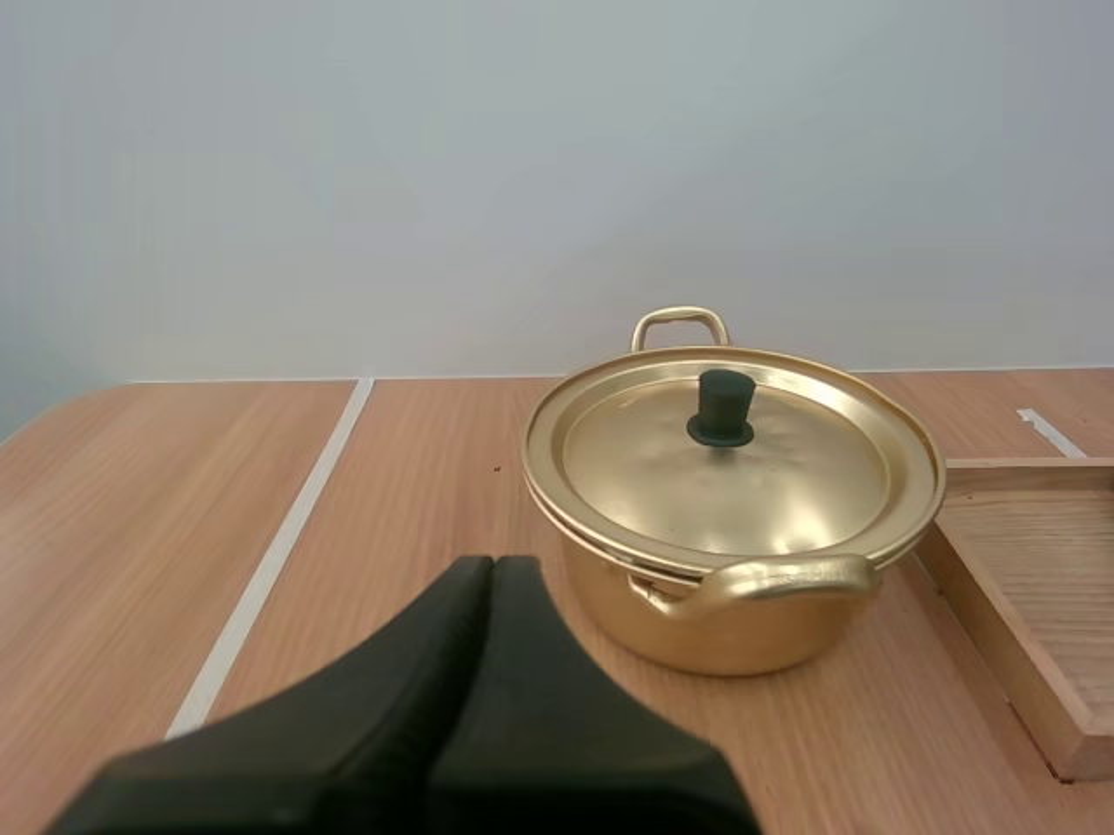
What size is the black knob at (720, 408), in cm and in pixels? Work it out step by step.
Real span ≈ 3.1 cm
Edges: (720, 446), (722, 370)
Span in pixels = √((722 − 720)² + (446 − 370)²) = 76 px
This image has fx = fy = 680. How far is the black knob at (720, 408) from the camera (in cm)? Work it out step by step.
Depth = focal length × real span ÷ span in pixels = 680 × 3.1 ÷ 76 = 27.7 cm
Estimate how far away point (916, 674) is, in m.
0.269
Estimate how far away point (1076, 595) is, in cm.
29.1
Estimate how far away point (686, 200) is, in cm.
43.4
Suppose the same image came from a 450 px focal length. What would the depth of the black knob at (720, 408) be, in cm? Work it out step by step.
Depth = focal length × real span ÷ span in pixels = 450 × 3.1 ÷ 76 = 18.4 cm
